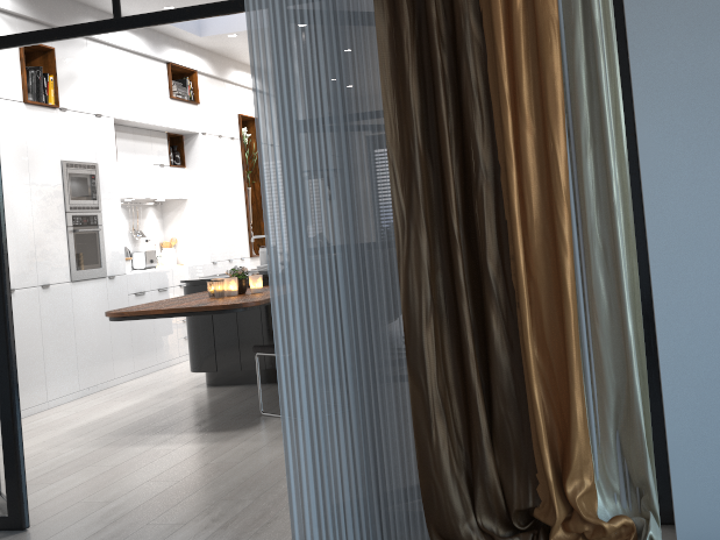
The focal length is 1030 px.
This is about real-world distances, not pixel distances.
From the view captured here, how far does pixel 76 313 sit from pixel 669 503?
5.82 meters

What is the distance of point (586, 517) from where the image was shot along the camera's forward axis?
3.49 metres

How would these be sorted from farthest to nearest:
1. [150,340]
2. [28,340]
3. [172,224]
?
1. [172,224]
2. [150,340]
3. [28,340]

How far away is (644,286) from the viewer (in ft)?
12.5

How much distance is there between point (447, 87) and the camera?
3.65 meters

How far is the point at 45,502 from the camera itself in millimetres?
5000

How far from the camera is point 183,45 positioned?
10.8 m

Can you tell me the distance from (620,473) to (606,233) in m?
0.82

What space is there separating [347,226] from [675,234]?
116 cm

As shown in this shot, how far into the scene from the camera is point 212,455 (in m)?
5.75

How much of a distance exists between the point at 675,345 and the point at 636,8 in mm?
1168

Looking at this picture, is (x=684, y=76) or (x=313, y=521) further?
(x=313, y=521)

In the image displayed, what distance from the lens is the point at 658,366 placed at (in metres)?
3.81

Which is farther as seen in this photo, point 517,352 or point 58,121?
point 58,121

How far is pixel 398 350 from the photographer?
378cm

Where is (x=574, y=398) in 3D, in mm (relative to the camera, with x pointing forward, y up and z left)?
(3507, -427, -715)

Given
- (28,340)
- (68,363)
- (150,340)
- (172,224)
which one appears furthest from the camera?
(172,224)

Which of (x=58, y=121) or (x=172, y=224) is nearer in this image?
(x=58, y=121)

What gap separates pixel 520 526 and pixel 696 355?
84cm

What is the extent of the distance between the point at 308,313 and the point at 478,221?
0.74 m

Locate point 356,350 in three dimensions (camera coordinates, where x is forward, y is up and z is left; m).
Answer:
(3.84, -0.30, 0.01)

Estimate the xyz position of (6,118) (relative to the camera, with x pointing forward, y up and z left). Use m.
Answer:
(7.67, 1.15, 2.67)

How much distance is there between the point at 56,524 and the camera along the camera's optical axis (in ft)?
15.0
